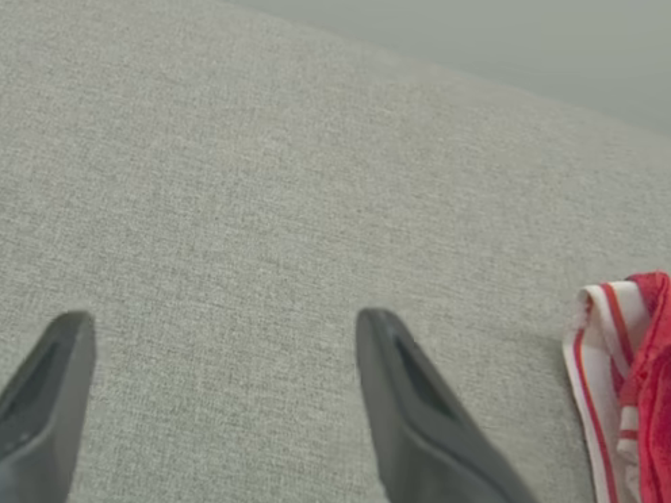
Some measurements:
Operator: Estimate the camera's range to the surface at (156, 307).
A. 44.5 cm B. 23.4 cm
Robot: B
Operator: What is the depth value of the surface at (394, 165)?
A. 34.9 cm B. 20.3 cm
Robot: A
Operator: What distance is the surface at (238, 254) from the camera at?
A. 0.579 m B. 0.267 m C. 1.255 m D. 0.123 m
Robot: B
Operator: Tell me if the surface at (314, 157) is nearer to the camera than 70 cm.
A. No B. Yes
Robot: B
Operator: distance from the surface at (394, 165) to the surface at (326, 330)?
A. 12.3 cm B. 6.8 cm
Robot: A
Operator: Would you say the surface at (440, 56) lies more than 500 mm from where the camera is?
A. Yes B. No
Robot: A
